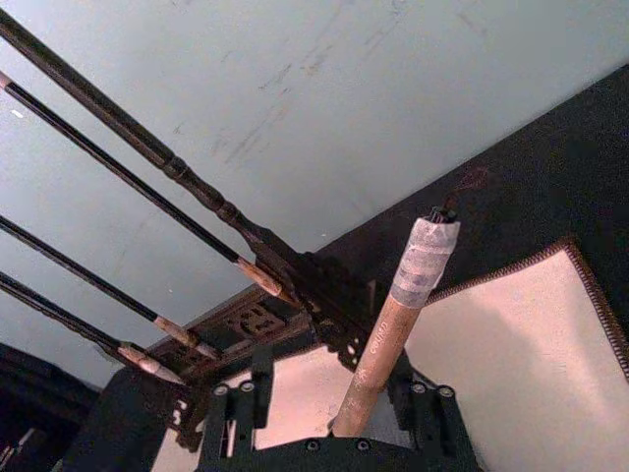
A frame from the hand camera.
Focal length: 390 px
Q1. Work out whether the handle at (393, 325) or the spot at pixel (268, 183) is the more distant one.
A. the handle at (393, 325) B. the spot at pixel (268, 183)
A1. B

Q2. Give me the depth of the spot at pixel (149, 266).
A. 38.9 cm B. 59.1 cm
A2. B

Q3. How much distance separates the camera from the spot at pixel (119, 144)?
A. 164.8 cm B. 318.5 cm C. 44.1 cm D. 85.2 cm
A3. C

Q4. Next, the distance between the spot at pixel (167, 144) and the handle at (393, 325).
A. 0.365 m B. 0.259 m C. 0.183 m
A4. A

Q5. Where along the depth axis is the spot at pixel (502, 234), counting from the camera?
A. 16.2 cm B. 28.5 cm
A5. B

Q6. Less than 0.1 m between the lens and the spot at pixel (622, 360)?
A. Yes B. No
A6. B

